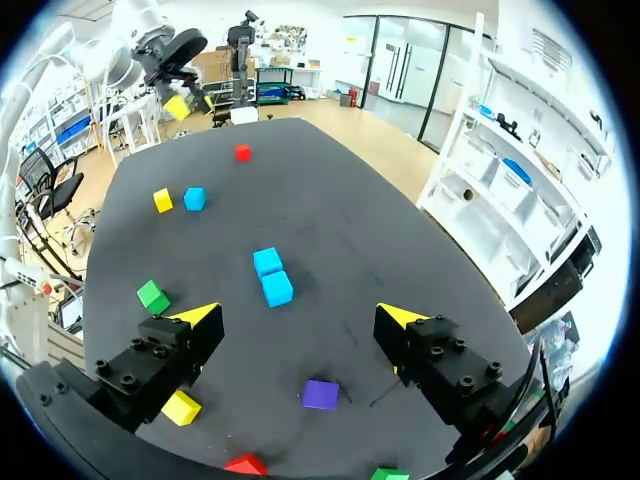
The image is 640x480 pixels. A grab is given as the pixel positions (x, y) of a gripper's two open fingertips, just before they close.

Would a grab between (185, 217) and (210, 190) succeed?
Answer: Yes

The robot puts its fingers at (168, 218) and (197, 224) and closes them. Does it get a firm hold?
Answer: No

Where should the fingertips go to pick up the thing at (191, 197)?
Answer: [[179, 203], [214, 203]]

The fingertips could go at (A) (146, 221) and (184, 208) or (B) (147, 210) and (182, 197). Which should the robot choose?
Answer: B

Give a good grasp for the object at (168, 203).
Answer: [[153, 209], [175, 198]]

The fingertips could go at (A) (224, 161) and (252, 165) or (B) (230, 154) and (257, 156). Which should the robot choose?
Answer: B

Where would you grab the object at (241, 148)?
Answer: [[232, 157], [254, 154]]

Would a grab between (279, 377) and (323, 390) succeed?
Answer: No

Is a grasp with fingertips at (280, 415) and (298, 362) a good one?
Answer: No

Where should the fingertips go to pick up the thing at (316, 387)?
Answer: [[292, 390], [342, 397]]

